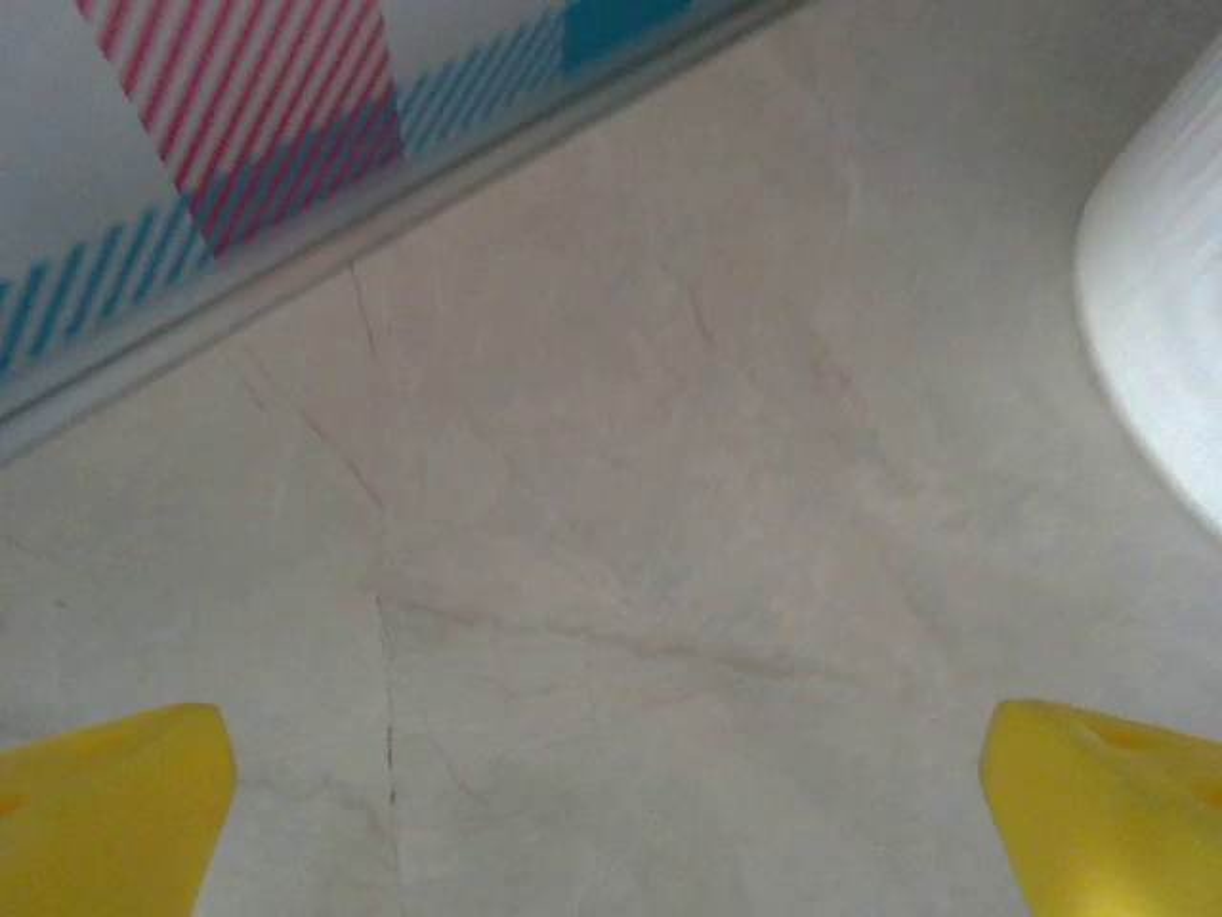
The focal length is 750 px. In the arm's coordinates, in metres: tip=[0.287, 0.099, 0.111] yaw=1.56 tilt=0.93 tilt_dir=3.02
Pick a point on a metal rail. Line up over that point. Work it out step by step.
Metal rail: pixel (289, 268)
Going straight down, the gripper lands at: (546, 789)
Gap right in the picture ≈ -0.088 m
Gap up in the picture ≈ 0.157 m
Picture right, in the arm's axes = (cos(yaw), sin(yaw)) = (cos(1.56), sin(1.56)) = (0.011, 1.000)
Picture up, in the arm's axes = (-sin(yaw), cos(yaw)) = (-1.000, 0.011)
Move = gap right × picture right + gap up × picture up = -0.088 × (0.011, 1.000) + 0.157 × (-1.000, 0.011) = (-0.158, -0.086) m
New position = tip + move = (0.287, 0.099) + (-0.158, -0.086) = (0.129, 0.013) m
Distance to move = √((-0.158)² + (-0.086)²) = 0.180 m
Lined up to begin with (within 0.02 m)? 0.180 ≥ 0.02, so no
